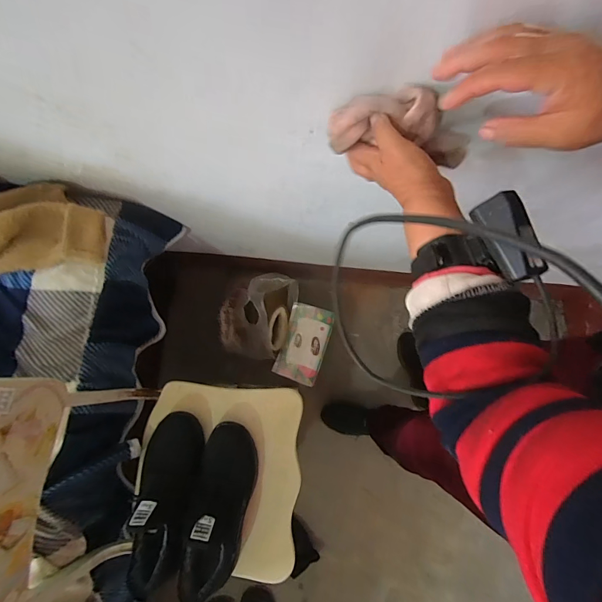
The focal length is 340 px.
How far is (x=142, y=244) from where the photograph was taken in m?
0.664

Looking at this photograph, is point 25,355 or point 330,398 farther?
point 330,398

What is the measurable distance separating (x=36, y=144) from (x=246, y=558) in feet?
2.411

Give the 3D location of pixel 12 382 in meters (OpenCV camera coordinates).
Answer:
(-0.362, 0.103, 0.426)

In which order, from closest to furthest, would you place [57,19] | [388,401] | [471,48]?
[471,48] → [57,19] → [388,401]

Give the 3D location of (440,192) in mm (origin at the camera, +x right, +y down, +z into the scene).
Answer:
(129, -100, 315)

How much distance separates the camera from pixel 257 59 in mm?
352

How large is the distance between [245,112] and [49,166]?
374 mm

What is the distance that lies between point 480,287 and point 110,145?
1.683 feet

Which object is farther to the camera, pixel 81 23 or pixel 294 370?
pixel 294 370

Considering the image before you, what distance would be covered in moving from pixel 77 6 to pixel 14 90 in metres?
0.145

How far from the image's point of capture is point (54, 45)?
1.141 ft

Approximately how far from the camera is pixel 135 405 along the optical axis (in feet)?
2.193

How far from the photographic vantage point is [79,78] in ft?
1.253

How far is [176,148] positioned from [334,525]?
984 mm

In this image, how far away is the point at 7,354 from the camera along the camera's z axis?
0.553 meters

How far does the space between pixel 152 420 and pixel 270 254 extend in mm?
485

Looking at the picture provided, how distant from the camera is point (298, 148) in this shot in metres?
0.462

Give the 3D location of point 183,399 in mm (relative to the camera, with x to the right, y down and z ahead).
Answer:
(-226, 191, 657)

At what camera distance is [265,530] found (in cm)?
60.1

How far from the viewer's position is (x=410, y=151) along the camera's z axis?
317 mm

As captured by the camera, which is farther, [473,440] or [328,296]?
[328,296]

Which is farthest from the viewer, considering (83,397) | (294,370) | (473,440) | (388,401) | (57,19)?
(388,401)
